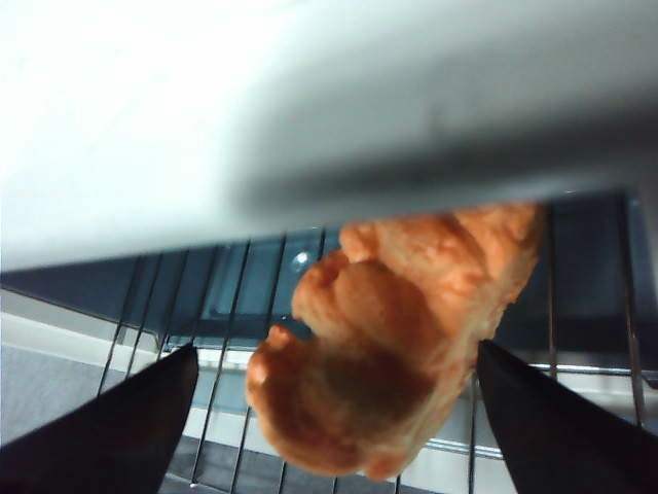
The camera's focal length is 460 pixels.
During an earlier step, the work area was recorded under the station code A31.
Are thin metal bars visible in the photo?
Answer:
Yes, they are.
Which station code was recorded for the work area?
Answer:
The recorded station code was A31.
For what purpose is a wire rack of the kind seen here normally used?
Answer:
Holding food or other items.
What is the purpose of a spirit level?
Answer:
A spirit level indicates whether a surface is perfectly horizontal or vertical.
How far off is the bread @ x=390, y=351 from whoever took this picture (cm)? Answer in JSON.
Answer:
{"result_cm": 11}
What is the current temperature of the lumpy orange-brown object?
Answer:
Cannot be determined from the photo.
